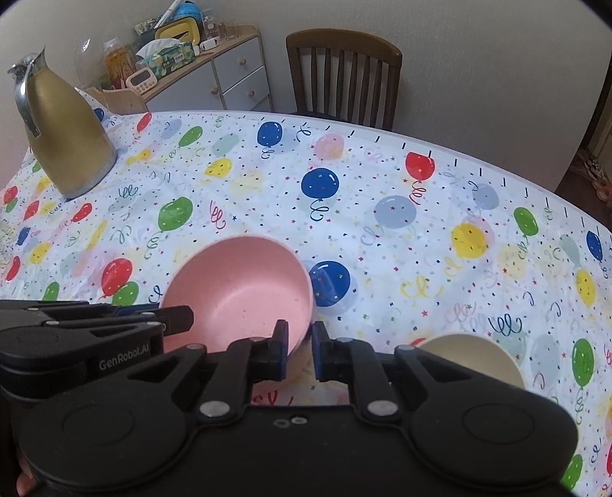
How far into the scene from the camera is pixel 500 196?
0.947ft

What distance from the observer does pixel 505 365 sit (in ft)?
0.483

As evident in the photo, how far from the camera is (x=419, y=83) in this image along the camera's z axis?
0.783 meters

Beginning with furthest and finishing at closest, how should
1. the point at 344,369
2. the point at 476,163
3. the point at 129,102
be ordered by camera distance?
the point at 129,102
the point at 476,163
the point at 344,369

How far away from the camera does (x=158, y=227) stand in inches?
12.25

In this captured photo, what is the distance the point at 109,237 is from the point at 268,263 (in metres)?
0.257

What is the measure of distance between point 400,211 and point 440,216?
1.85 inches

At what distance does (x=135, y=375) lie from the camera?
0.217 ft

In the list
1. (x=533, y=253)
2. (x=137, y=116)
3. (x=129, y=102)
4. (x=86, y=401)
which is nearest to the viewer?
(x=86, y=401)

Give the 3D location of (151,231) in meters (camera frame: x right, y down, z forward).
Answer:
(-0.179, -0.035, 0.309)

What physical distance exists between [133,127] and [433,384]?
625mm

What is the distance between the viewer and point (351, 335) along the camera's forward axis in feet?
0.735

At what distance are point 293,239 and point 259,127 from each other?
21.5 centimetres

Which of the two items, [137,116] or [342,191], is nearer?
[342,191]

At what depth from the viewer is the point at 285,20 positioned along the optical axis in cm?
75.3

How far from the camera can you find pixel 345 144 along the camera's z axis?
35.5 cm

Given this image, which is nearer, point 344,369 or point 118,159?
point 344,369

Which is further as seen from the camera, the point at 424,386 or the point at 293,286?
the point at 293,286

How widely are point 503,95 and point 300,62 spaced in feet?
2.442

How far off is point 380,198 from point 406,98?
80.9 cm

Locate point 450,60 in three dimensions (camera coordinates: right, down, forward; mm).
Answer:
(490, -651, 660)

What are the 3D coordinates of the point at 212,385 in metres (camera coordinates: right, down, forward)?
(-0.022, 0.032, 0.065)

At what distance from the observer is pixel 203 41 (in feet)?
2.422
